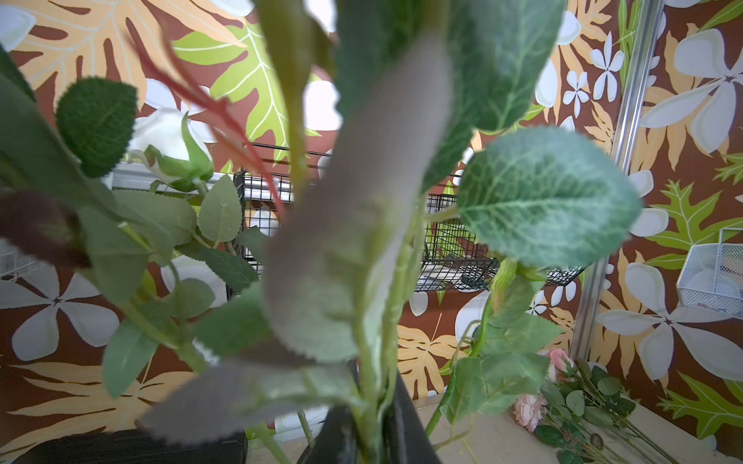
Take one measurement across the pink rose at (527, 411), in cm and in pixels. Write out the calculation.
True size: about 6.1 cm
Opposite edges: (520, 424), (537, 395)
Size in the image = sqrt((537 - 520)^2 + (424 - 395)^2) = 34 px
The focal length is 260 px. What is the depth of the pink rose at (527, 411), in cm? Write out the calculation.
Distance = focal length * true size / size in the image = 260 * 6.1 / 34 = 46.6 cm
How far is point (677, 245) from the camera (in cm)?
60.2
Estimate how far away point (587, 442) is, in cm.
46.4
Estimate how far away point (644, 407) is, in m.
0.596
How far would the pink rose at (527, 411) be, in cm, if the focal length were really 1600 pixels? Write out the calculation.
Distance = focal length * true size / size in the image = 1600 * 6.1 / 34 = 287.1 cm
